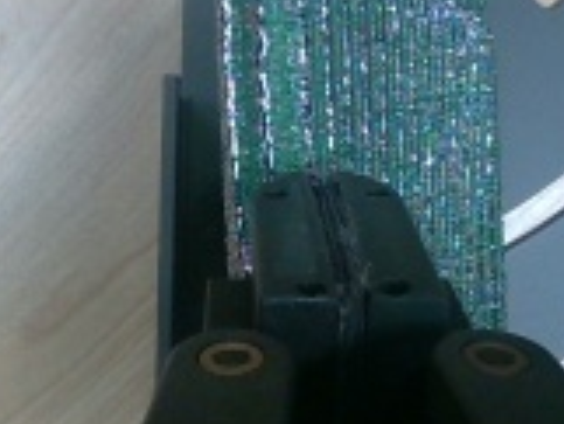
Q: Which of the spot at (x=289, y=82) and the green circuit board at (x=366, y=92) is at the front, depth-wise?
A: the spot at (x=289, y=82)
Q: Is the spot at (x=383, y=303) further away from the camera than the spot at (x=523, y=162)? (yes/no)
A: no
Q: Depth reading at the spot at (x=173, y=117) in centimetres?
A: approx. 18.7 centimetres
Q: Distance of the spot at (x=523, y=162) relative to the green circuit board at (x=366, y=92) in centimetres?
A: approx. 6.9 centimetres
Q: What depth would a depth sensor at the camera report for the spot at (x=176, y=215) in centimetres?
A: approx. 18.8 centimetres
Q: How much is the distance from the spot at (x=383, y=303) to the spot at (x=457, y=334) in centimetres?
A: approx. 0.8 centimetres
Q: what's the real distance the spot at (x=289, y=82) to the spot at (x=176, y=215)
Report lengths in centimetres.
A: approx. 7.6 centimetres
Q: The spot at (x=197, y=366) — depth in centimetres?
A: approx. 7.3 centimetres
